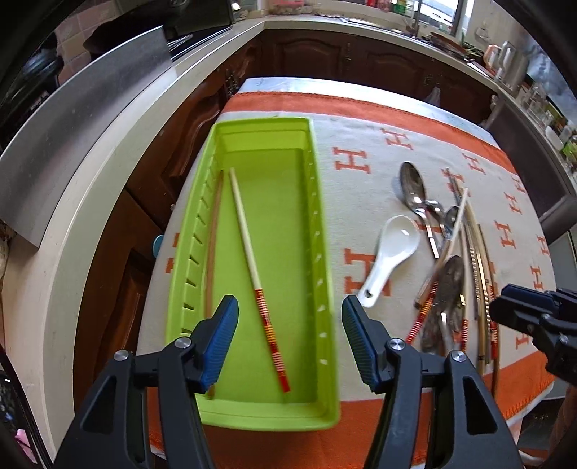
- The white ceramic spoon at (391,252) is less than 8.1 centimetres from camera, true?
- No.
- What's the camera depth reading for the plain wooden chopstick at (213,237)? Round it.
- Roughly 21 centimetres.
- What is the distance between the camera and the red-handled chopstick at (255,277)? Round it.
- Roughly 19 centimetres.
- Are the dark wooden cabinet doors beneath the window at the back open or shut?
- The cabinet doors at the back are shut.
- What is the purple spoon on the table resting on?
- The spoon is white; it's on the tablecloth.
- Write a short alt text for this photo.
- Black robot grippers reach over a kitchen table set with a tray, spoons and chopsticks.
